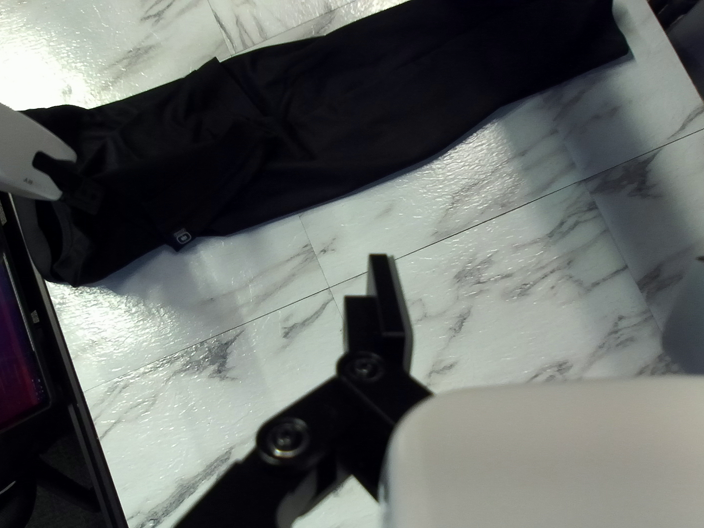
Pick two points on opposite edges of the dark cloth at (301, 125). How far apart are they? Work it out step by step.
Physical size ~ 70.4 cm
Endpoints: (19, 208), (621, 33)
Size in pixels = sqrt((621 - 19)**2 + (208 - 33)**2) = 627 px
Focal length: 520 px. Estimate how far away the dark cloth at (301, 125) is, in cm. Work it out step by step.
Depth = focal length * physical size / size in pixels = 520 * 70.4 / 627 = 58.4 cm
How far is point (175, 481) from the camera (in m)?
0.568
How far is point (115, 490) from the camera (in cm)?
57.2
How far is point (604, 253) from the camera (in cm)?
56.0
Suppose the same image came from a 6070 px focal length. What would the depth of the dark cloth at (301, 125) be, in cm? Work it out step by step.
Depth = focal length * physical size / size in pixels = 6070 * 70.4 / 627 = 681.5 cm
